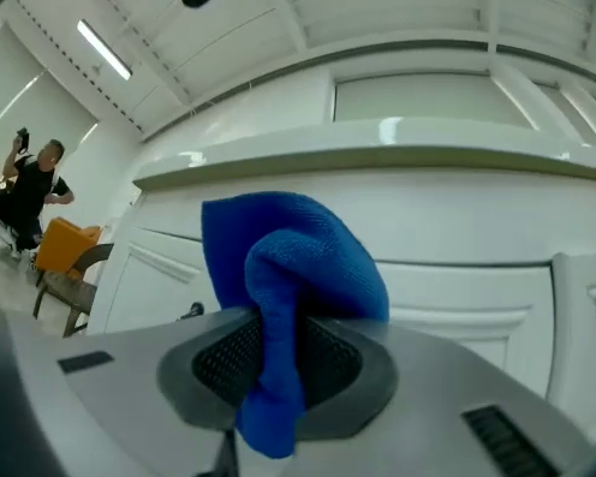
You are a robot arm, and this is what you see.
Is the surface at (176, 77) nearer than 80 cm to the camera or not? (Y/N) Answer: N.
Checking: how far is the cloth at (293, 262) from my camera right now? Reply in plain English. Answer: Approximately 9.2 cm.
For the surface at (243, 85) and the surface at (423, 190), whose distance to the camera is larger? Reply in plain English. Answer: The surface at (243, 85) lies farther out.
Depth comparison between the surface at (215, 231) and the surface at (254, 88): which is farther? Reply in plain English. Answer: Farther: the surface at (254, 88)
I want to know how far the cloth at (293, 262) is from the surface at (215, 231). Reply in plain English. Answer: Just about 5.3 cm.
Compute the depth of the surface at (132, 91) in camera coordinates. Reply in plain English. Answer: 199.2 cm from the camera.
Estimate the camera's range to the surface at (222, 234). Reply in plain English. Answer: The depth is 10.5 cm.
